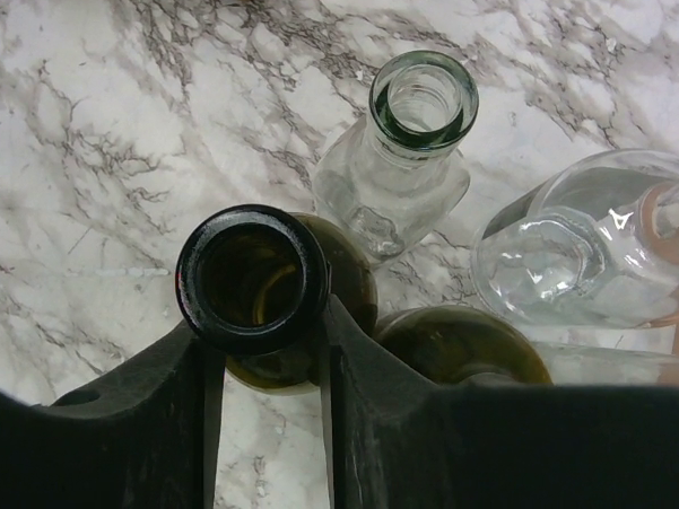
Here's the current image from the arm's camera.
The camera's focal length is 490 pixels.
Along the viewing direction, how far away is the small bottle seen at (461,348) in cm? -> 18.4
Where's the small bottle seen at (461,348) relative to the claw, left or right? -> right
